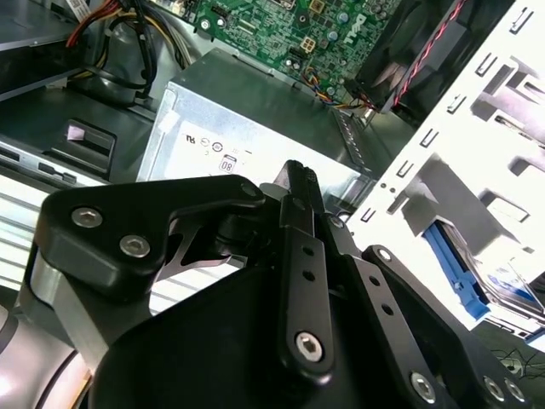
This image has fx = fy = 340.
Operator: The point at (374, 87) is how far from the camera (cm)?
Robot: 23.7 cm
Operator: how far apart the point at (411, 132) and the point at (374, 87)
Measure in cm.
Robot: 5.6 cm
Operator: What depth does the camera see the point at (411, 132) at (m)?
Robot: 0.199 m
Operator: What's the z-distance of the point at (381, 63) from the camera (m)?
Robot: 0.240 m
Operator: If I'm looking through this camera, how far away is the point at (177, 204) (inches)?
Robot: 3.6 in
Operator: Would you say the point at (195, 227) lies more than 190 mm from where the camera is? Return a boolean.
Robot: false
